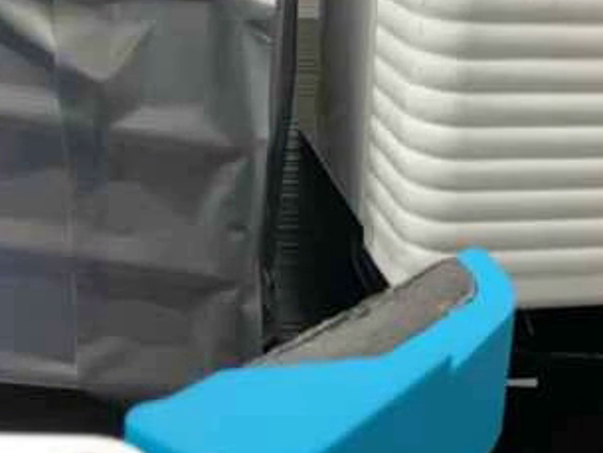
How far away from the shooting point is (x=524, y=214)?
7.55 inches

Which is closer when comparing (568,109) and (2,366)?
(568,109)

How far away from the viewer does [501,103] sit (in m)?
0.181

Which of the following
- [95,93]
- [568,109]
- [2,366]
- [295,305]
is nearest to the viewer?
[568,109]

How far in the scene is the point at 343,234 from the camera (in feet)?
1.038

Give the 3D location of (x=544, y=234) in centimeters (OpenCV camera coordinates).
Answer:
(5.5, 0.2, 19.4)

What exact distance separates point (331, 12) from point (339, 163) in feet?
0.155

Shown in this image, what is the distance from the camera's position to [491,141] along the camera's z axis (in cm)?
18.4

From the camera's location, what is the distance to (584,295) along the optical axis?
201mm

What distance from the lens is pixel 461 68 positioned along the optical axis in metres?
0.178

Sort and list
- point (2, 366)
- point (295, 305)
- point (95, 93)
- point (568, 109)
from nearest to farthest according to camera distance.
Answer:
point (568, 109)
point (95, 93)
point (2, 366)
point (295, 305)

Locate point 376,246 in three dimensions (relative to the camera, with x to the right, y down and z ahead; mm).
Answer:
(19, 5, 220)

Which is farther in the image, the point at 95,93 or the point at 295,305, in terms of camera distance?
the point at 295,305

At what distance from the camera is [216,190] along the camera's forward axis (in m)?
0.213

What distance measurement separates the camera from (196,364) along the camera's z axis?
0.772ft

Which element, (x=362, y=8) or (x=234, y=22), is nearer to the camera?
(x=234, y=22)

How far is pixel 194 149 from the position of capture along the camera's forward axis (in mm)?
208

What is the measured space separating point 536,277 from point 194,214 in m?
0.084

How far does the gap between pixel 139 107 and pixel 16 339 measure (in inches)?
2.93

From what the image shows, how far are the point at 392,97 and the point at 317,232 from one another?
125 millimetres

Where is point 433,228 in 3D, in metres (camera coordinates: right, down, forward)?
(0.030, 0.000, 0.193)

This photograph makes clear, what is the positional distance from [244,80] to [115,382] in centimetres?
9.3

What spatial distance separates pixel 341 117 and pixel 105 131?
0.076 m
